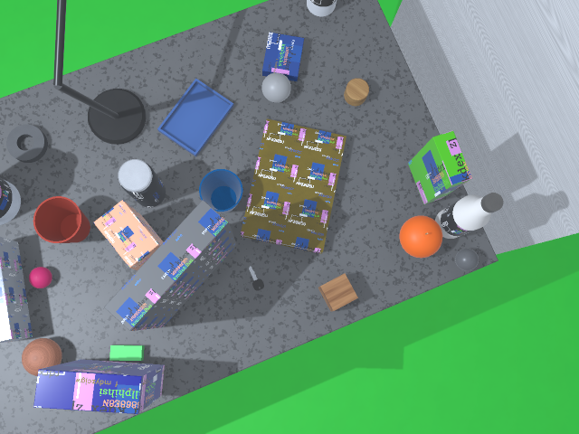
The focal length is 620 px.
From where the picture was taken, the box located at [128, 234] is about 100.5 cm away.
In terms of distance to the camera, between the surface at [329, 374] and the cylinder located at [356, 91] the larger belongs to the surface at [329, 374].
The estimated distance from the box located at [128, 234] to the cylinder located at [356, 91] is 51.4 cm.
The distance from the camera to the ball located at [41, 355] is 106.3 cm.
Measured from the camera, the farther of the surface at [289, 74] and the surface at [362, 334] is the surface at [362, 334].
